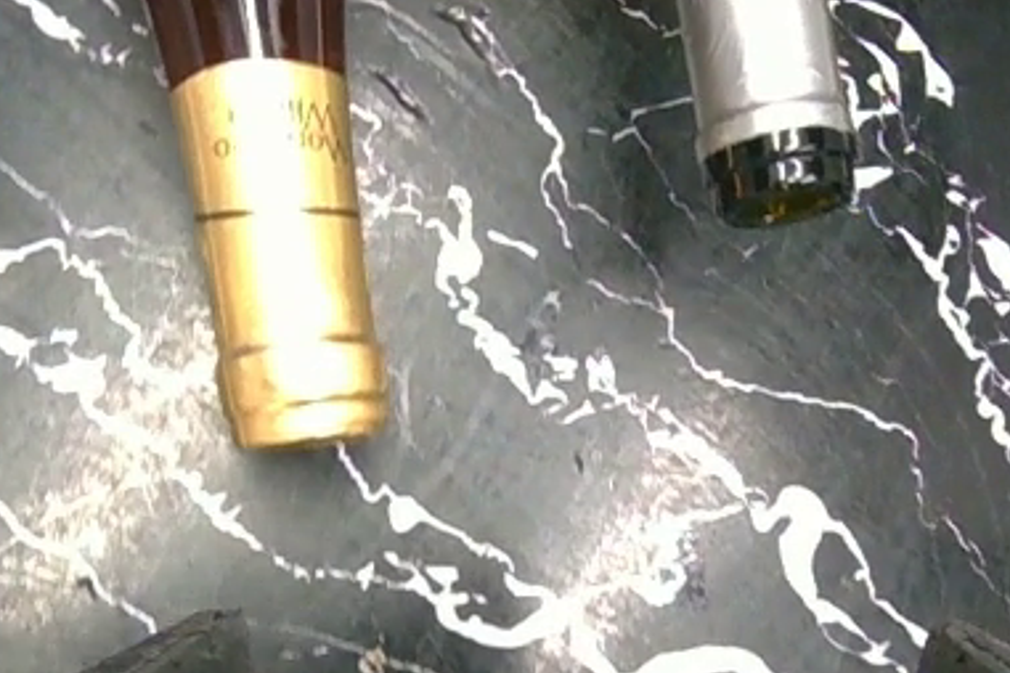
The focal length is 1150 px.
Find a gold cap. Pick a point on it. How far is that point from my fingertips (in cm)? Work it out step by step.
Where the fingertips would meet: pixel (578, 643), depth ≈ 14.9 cm
Gold cap: pixel (263, 109), depth ≈ 18.7 cm
Ahead = object depth − fingertip depth = 18.7 − 14.9 = 3.8 cm
Right of the fingertips ≈ -5.2 cm
Down from the fingertips ≈ -8.3 cm
Straight-line distance = √(ahead² + right² + down²) = √(3.8² + (-5.2)² + (-8.3)²) = 10.5 cm
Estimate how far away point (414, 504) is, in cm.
24.4
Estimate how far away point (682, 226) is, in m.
0.263
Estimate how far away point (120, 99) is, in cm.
23.0
